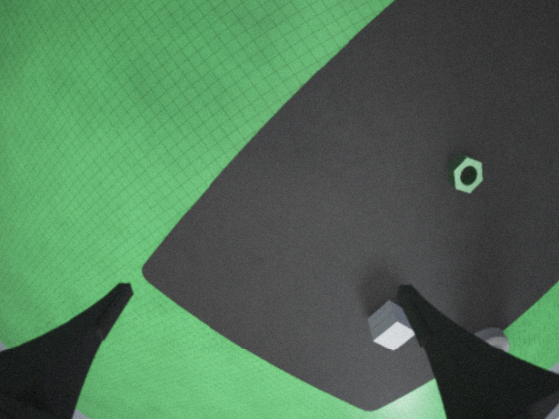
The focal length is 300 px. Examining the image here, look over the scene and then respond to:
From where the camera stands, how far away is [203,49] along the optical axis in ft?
0.616

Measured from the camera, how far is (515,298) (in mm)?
268

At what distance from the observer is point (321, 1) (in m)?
0.171

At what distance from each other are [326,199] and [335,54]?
0.107 m

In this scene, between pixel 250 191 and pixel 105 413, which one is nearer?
pixel 250 191

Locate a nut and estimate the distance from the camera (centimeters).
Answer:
(471, 175), 20.8 centimeters

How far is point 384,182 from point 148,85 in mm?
194

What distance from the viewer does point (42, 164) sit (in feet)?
0.748

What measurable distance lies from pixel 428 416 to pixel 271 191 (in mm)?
462

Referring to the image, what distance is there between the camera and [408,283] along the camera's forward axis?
0.851ft

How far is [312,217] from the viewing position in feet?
0.774

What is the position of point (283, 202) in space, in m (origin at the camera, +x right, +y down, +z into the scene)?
(0.003, -0.006, 0.232)

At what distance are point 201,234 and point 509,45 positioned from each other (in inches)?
11.94

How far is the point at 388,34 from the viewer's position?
17.6cm

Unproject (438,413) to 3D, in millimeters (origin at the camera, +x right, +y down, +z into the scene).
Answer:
(261, 342, 375)

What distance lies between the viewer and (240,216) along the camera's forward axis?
0.782 feet

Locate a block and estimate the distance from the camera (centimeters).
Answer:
(390, 326), 24.4 centimeters
